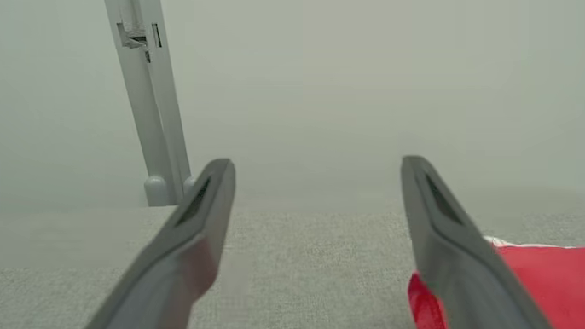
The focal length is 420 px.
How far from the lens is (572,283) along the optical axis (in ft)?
0.812

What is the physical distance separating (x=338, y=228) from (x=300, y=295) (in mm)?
90

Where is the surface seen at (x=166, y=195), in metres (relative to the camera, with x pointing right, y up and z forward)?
(-0.224, -0.055, 0.753)

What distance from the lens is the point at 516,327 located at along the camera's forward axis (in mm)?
65

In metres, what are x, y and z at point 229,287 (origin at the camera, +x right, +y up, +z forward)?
(-0.047, -0.092, 0.322)

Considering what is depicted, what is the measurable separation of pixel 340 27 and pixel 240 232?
37.2 centimetres

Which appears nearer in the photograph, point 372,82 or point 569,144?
point 372,82

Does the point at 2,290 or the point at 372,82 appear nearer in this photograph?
the point at 2,290

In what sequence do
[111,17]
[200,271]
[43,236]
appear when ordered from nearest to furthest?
[200,271]
[43,236]
[111,17]

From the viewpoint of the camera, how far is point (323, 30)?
61.9 centimetres

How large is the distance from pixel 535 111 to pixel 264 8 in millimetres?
487

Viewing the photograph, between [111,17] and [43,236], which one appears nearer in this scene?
[43,236]

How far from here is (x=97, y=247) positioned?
378mm

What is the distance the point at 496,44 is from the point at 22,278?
67.7cm

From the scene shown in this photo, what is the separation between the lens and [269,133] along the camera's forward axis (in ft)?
2.289

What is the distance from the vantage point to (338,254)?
353 millimetres

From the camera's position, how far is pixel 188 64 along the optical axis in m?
0.639

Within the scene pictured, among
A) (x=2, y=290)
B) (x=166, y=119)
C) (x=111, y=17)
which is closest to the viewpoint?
(x=2, y=290)

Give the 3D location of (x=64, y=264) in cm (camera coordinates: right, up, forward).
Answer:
(-19.0, -8.3, 35.5)

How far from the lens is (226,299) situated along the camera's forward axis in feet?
1.026

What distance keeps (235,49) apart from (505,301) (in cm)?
60.6

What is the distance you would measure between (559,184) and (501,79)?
262 millimetres

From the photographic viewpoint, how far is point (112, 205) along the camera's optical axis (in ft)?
2.511
